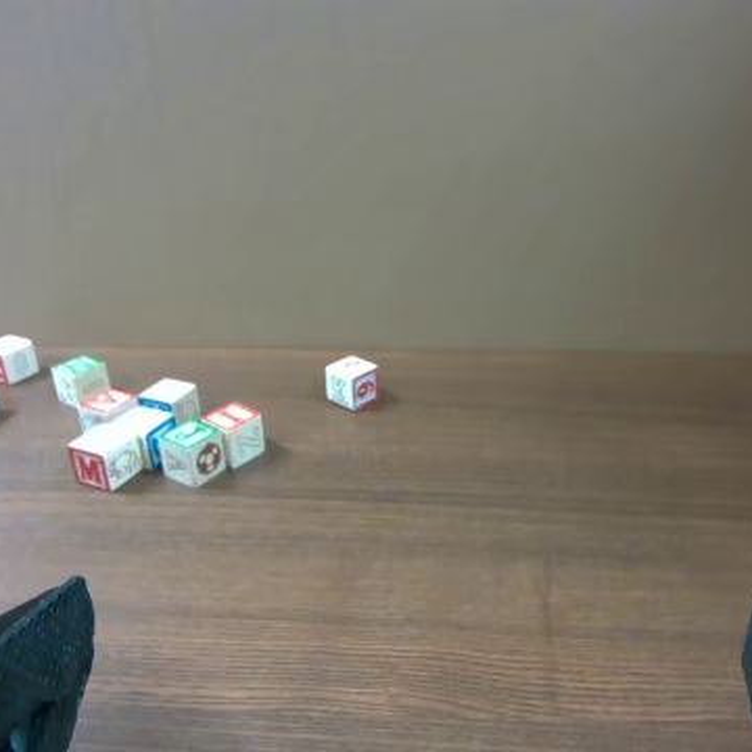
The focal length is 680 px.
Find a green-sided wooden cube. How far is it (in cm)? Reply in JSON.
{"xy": [191, 441], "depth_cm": 42.9}
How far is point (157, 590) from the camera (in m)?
0.353
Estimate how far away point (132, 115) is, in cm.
55.7
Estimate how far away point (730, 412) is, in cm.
52.8
